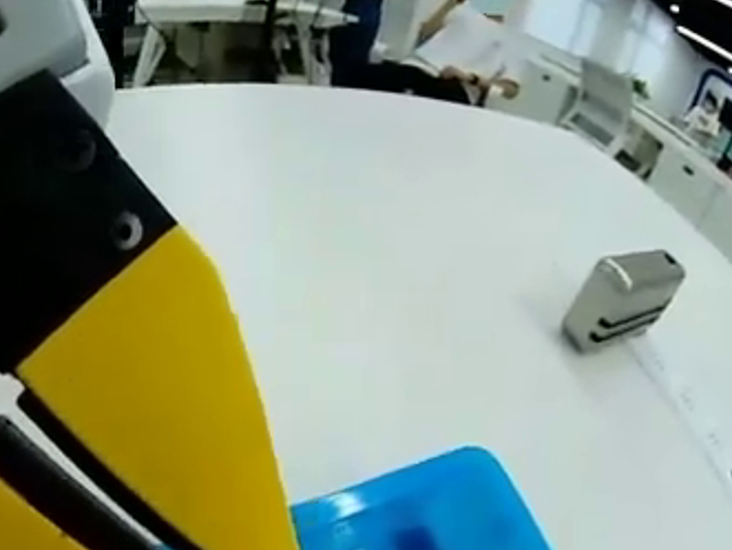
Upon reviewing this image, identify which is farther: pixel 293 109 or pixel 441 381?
pixel 293 109

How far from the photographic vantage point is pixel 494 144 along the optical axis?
649mm

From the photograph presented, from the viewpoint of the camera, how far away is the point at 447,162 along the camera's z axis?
0.53m

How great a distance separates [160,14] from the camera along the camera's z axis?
168.6cm

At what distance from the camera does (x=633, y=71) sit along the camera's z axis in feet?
13.50

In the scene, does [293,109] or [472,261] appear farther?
[293,109]

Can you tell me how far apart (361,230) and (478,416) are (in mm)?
170

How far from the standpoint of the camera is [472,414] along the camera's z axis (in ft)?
0.78

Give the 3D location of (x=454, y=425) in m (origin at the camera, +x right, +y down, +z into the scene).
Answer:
(0.047, 0.075, 0.229)

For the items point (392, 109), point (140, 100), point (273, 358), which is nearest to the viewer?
point (273, 358)

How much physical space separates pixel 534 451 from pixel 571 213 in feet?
1.22

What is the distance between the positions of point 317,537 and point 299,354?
4.26 inches

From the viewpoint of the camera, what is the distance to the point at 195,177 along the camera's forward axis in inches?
14.27

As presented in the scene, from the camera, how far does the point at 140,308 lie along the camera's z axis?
40 mm

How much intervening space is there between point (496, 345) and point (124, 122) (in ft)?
1.39

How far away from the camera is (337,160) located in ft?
1.48

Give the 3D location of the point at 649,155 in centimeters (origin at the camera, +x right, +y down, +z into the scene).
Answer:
(154.2, -68.5, 213.9)

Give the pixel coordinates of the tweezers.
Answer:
[120, 513]
